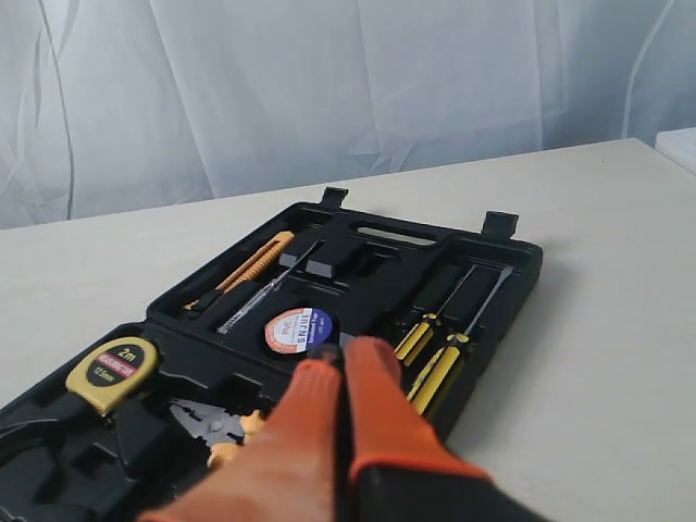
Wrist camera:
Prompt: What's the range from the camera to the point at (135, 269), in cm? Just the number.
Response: 56.4

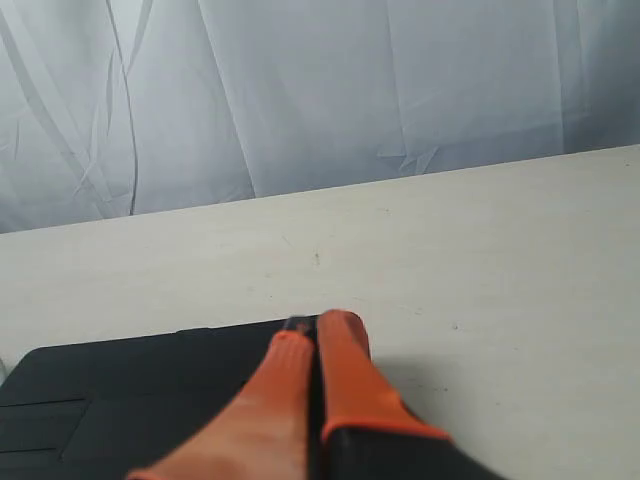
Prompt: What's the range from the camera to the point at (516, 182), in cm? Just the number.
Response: 60.4

